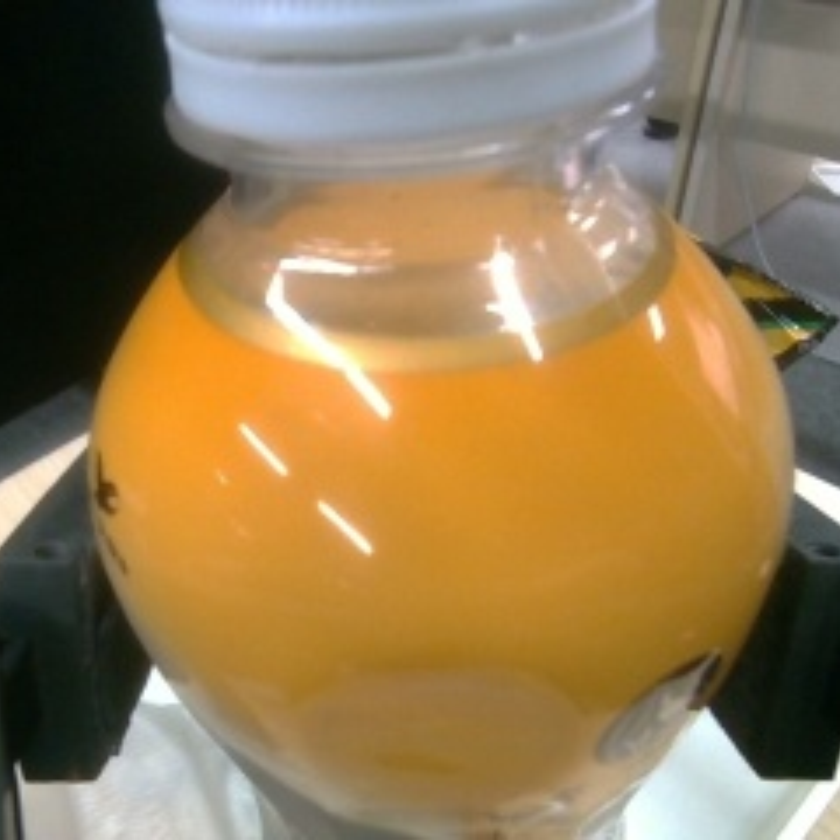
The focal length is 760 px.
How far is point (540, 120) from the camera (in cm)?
5.3
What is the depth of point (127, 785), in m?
0.32
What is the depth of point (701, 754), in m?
0.30
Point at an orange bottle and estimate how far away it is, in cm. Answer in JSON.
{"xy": [439, 579], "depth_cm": 5.7}
